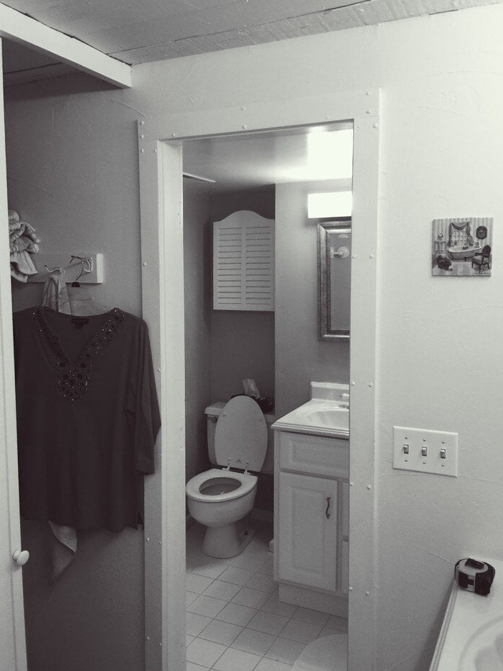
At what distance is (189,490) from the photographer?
325 centimetres

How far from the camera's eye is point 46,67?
1782 mm

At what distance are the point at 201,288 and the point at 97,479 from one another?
2.11 metres

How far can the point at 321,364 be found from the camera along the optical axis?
327 centimetres

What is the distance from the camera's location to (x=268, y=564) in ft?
10.8

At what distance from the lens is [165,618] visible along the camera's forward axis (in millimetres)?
1842

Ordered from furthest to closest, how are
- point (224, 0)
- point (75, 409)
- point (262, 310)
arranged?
point (262, 310), point (75, 409), point (224, 0)

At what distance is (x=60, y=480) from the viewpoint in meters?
1.85

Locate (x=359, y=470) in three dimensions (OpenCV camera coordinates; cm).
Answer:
(29, 36, 154)

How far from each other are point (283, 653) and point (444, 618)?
4.50 feet

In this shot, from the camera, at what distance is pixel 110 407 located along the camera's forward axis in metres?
1.80

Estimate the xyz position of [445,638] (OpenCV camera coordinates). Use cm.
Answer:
(41, 64, 122)

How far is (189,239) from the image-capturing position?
362cm

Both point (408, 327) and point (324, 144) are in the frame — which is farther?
point (324, 144)

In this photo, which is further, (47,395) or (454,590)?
(47,395)

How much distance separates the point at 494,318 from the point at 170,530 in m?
1.18

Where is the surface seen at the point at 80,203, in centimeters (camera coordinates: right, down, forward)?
(-57, -44, 187)

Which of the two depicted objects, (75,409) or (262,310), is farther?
(262,310)

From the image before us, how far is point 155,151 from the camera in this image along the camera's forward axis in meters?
1.72

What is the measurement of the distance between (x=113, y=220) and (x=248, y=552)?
2.35 meters

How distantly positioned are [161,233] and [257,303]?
1.88m

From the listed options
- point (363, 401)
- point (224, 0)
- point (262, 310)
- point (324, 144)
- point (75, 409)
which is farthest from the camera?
point (262, 310)

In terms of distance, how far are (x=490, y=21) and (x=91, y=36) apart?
100 cm
